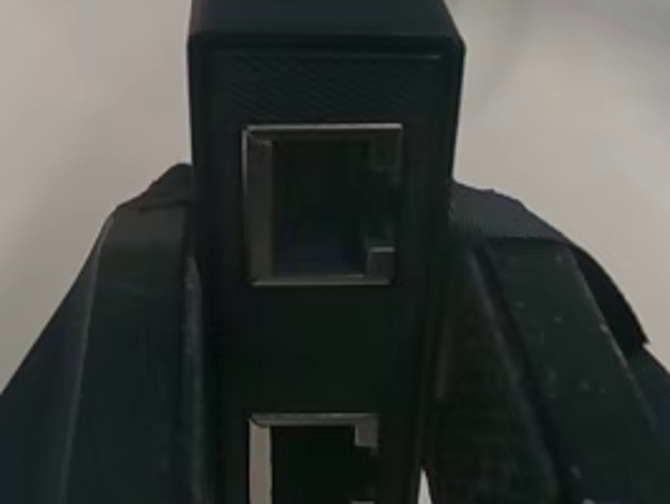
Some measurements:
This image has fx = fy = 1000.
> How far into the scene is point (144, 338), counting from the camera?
approximately 0.069 m
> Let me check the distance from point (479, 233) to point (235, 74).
approximately 0.023 m
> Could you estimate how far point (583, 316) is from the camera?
approximately 0.072 m
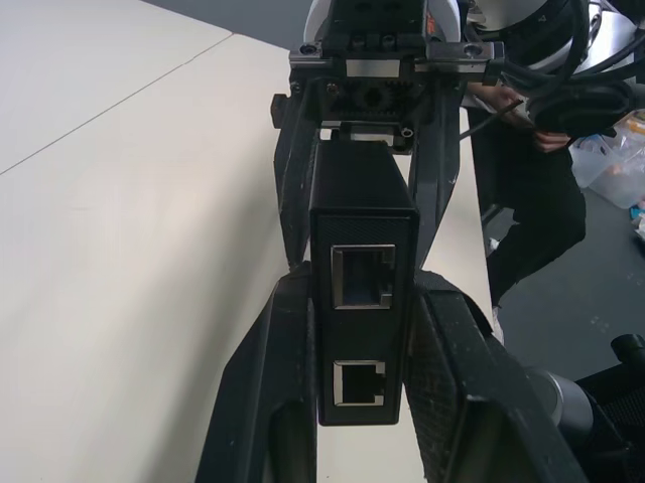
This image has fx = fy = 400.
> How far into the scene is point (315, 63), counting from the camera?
approximately 0.141 m
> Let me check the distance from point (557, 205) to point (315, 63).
approximately 1.008 m
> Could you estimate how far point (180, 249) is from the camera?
approximately 0.269 m
